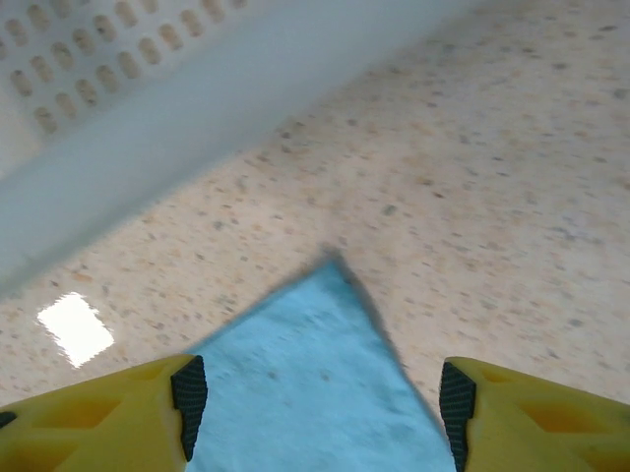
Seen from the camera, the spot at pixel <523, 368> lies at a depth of 6 inches.
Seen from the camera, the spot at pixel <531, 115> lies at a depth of 6 inches.
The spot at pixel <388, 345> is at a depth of 6 inches.
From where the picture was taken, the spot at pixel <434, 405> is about 7 inches away.
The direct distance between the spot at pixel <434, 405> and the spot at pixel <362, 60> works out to 6 inches.
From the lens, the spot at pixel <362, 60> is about 6 inches away.
